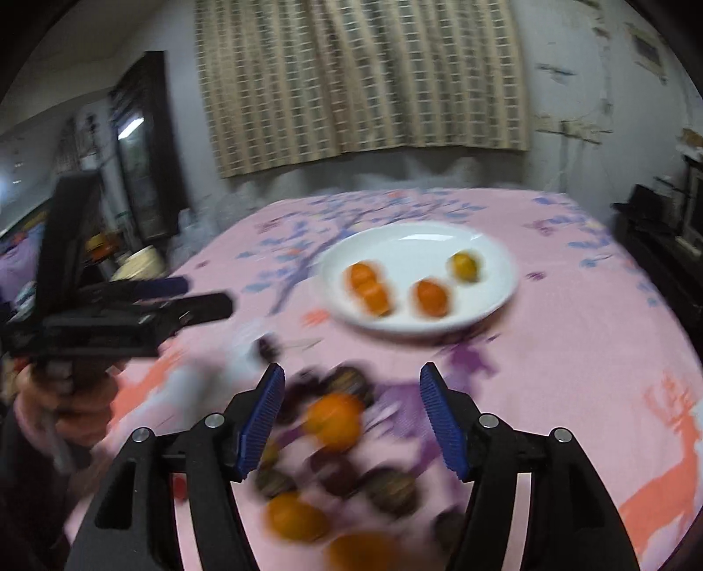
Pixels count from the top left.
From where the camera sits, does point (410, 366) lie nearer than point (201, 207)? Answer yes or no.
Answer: yes
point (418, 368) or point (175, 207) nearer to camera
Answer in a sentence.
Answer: I'd say point (418, 368).
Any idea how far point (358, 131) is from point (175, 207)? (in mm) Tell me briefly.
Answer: Close to 1151 mm.
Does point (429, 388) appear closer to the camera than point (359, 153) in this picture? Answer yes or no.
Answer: yes
